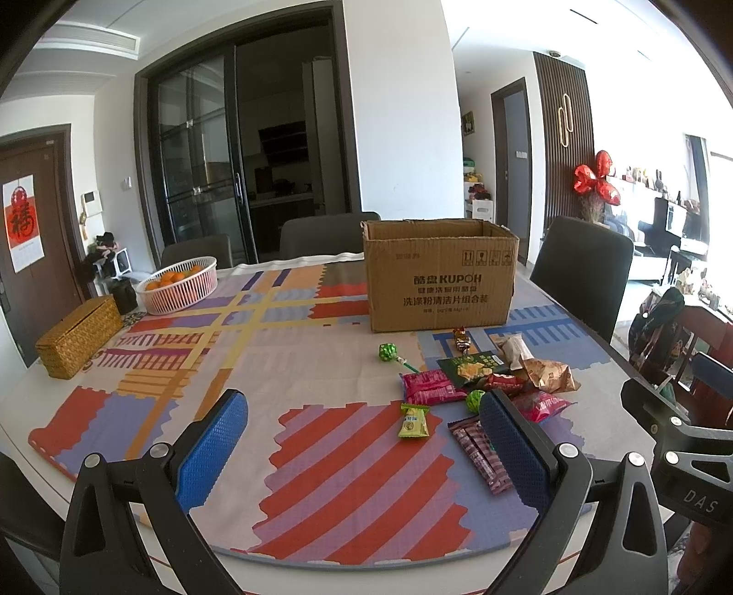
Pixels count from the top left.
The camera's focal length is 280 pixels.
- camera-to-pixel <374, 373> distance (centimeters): 36.6
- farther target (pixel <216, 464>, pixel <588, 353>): pixel <588, 353>
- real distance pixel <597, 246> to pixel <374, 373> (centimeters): 81.4
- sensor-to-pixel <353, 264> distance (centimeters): 77.7
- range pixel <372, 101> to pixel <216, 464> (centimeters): 166.9
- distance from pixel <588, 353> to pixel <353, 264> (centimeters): 61.5
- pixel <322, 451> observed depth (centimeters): 26.0
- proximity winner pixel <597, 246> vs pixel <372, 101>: pixel <597, 246>
